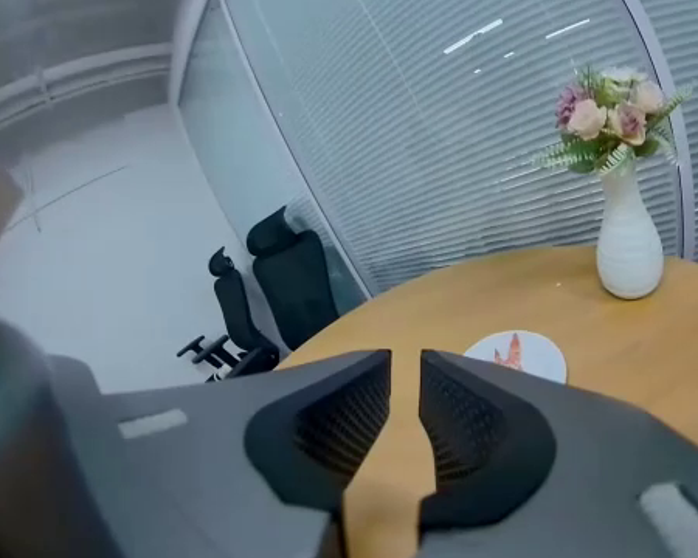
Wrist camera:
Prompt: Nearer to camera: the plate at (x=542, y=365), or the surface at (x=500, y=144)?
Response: The plate at (x=542, y=365).

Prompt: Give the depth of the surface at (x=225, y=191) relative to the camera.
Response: 1455 mm.

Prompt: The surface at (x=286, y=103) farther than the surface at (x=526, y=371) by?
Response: 490 mm.

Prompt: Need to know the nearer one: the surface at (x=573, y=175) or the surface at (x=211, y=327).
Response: The surface at (x=573, y=175).

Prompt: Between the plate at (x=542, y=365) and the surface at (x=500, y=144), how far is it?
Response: 456 mm.

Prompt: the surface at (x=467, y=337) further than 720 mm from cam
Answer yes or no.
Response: No.

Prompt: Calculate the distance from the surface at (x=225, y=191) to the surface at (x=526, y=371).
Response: 1742 mm.

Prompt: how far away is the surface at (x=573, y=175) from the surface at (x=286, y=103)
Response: 944 mm.

